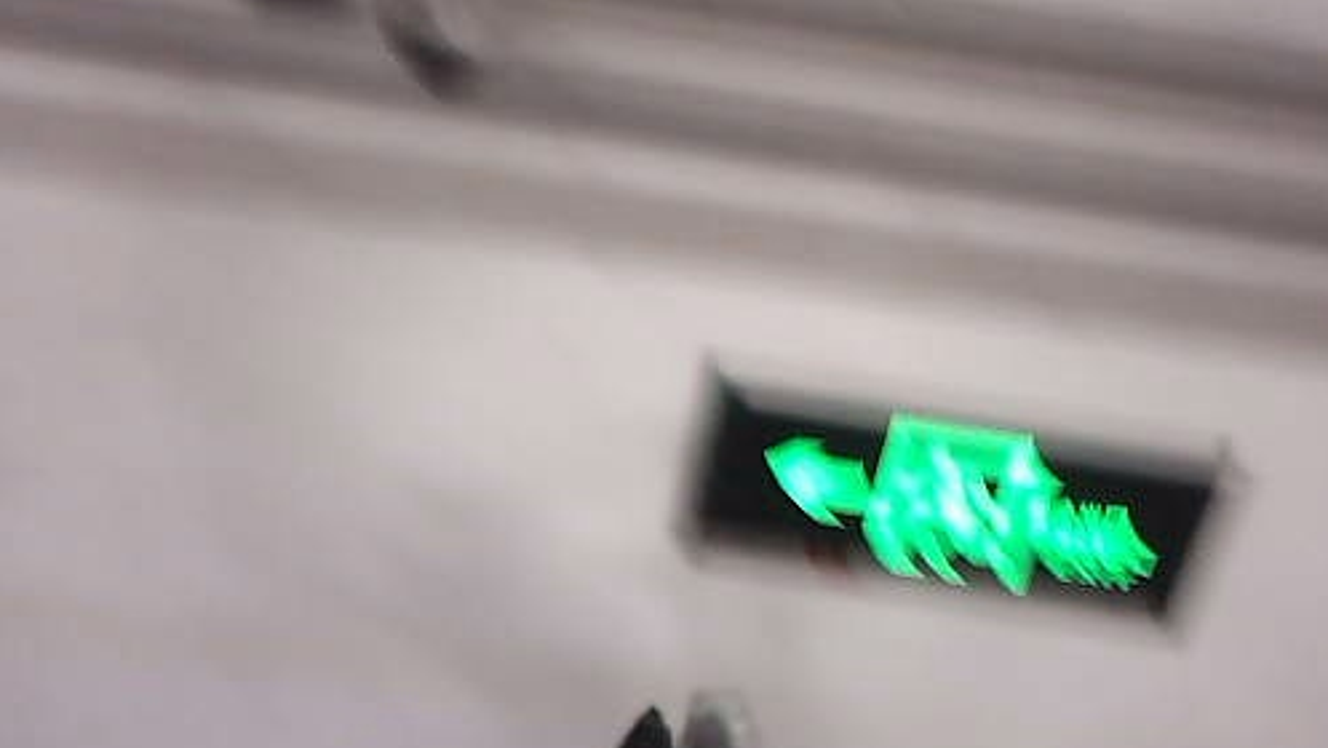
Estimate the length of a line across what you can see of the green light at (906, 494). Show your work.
True size ≈ 26.6 cm
Edges: (775, 474), (1134, 531)
Size in pixels = √((1134 − 775)² + (531 − 474)²) = 363 px
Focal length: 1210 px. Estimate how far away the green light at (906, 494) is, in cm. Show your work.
Depth = focal length × true size / size in pixels = 1210 × 26.6 / 363 = 88.7 cm
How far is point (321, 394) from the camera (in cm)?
86.1
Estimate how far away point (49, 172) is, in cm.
79.9
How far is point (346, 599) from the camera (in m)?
0.940
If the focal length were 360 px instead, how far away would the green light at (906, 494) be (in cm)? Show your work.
Depth = focal length × true size / size in pixels = 360 × 26.6 / 363 = 26.4 cm
